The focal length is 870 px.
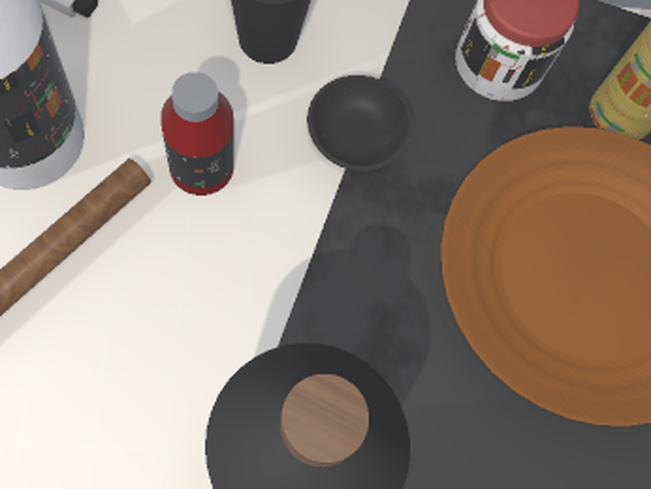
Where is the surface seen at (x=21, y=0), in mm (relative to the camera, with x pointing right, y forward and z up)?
(-170, 474, 136)

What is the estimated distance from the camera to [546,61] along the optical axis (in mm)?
652

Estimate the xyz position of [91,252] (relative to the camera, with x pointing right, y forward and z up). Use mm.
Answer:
(-173, 635, -6)

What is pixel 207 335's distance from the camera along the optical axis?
0.623 meters

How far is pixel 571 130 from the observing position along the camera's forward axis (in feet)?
2.233

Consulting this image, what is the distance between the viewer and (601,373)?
632 millimetres

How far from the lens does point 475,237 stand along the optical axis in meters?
0.652

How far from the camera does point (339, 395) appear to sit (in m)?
0.303

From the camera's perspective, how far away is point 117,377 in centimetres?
60.7

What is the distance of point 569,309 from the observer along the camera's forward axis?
64.9 centimetres

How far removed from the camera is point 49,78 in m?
0.551

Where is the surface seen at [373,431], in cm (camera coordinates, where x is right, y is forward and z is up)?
(1.8, 33.7, -7.2)
